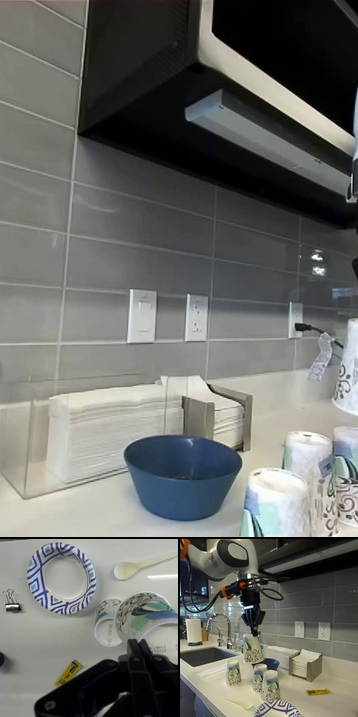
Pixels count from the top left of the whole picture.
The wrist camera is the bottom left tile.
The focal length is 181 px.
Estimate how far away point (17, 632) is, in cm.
49.2
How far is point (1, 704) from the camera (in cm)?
60.3
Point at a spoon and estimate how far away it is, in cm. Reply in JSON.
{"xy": [128, 570], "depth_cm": 40.0}
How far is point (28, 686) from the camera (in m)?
0.562
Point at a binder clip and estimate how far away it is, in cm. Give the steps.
Position in the image: (13, 607)
Edges: (6, 590), (14, 611)
Size in pixels = sqrt((14 - 6)^2 + (611 - 590)^2) = 22 px
Actual size: about 5.5 cm
Distance from the camera = focal length * actual size / size in pixels = 181 * 5.5 / 22 = 45.2 cm
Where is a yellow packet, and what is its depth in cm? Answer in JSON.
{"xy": [68, 673], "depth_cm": 52.0}
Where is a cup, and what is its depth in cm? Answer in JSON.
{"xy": [107, 630], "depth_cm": 35.2}
